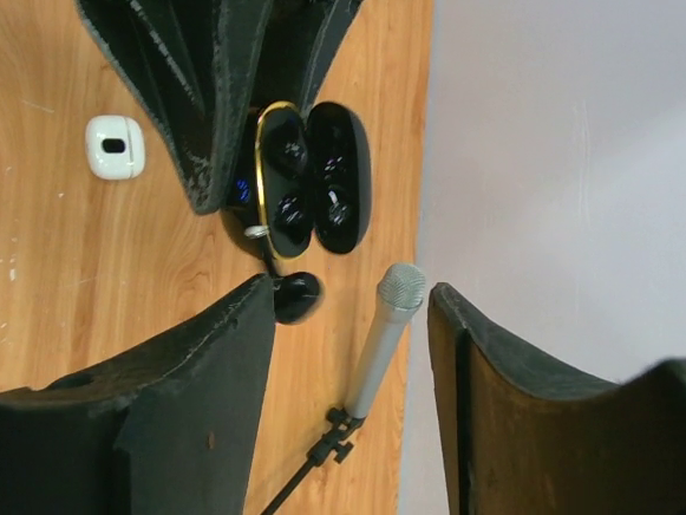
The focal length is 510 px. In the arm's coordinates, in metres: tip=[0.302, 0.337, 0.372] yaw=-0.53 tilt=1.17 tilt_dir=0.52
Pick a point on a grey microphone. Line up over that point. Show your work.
Grey microphone: pixel (402, 285)
Where the gripper would land: (300, 286)
Offset right in the picture ≈ 0.289 m
Offset up in the picture ≈ -0.022 m
Picture right, in the arm's axes = (cos(yaw), sin(yaw)) = (cos(-0.53), sin(-0.53)) = (0.863, -0.506)
Picture up, in the arm's axes = (-sin(yaw), cos(yaw)) = (0.506, 0.863)
Move = offset right × picture right + offset up × picture up = 0.289 × (0.863, -0.506) + (-0.022) × (0.506, 0.863) = (0.238, -0.165) m
Target = tip + move = (0.302, 0.337) + (0.238, -0.165) = (0.540, 0.172) m
Distance to move = √(0.238² + (-0.165)²) = 0.290 m
Lined up already (within 0.02 m)? 0.290 ≥ 0.02, so no
